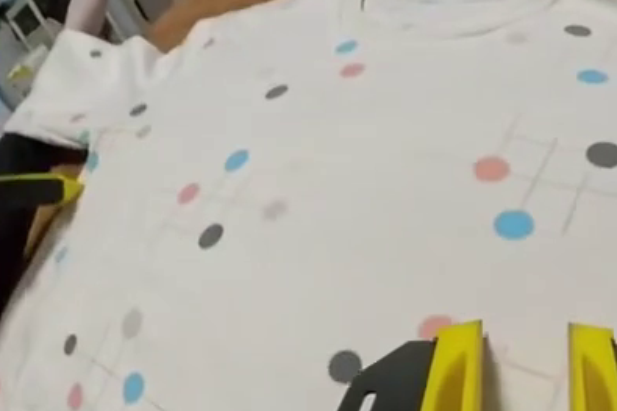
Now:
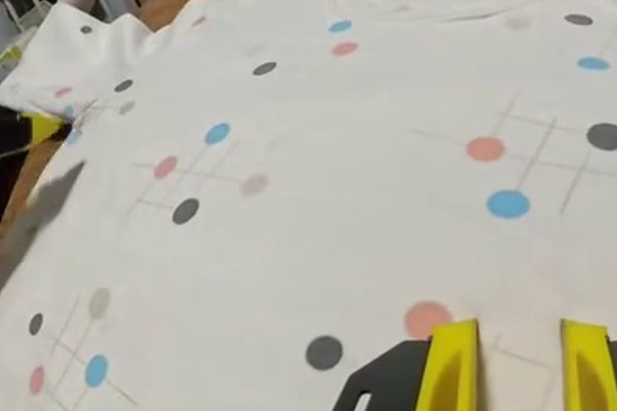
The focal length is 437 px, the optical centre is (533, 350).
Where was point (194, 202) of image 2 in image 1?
[218, 227]
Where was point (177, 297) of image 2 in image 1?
[207, 319]
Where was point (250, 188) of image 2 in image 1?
[270, 213]
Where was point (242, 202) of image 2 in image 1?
[263, 226]
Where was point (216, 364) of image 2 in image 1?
[248, 381]
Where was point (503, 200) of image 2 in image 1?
[509, 221]
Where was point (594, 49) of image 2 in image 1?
[593, 61]
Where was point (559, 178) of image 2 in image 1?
[561, 198]
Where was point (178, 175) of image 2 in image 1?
[201, 201]
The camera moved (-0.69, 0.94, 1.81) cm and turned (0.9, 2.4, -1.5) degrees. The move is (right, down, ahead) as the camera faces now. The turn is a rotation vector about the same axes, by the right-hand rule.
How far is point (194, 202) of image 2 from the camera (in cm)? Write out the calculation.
Same point in image 1: (218, 227)
Lens distortion: too large to triangulate
Depth by eye ≈ 23.3 cm
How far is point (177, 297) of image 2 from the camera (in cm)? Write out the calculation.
Same point in image 1: (207, 319)
Lens distortion: too large to triangulate
Depth by eye ≈ 20.6 cm
